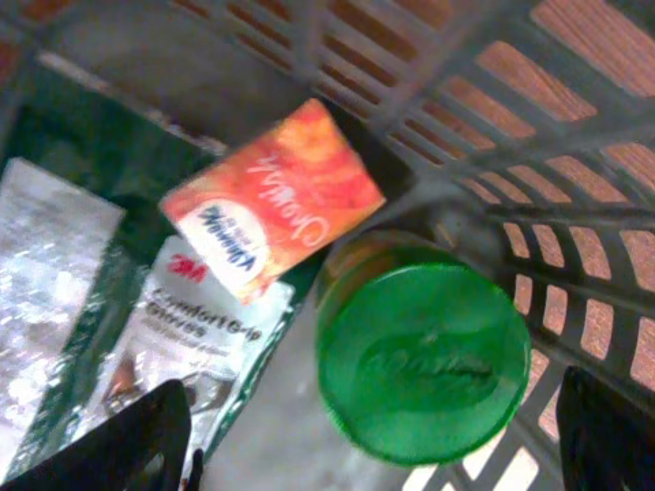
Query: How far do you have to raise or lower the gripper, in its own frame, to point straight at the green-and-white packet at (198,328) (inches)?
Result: down: 1.2 in
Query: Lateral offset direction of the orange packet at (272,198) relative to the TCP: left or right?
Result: left
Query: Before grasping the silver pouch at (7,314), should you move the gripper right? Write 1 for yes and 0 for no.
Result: 0
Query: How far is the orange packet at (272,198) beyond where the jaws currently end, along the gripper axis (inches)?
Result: about 2.8 in
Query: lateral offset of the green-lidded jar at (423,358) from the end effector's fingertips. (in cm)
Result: right: 1.7 cm
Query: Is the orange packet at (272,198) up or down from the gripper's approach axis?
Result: up
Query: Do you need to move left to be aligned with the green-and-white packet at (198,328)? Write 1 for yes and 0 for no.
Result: 1
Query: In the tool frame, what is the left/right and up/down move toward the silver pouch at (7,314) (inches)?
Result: left: 5.2 in, down: 0.9 in
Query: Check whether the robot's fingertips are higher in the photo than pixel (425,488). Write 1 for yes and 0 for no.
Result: 1
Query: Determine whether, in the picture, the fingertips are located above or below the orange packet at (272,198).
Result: below
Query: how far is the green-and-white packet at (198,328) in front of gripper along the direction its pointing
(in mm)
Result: about 68 mm
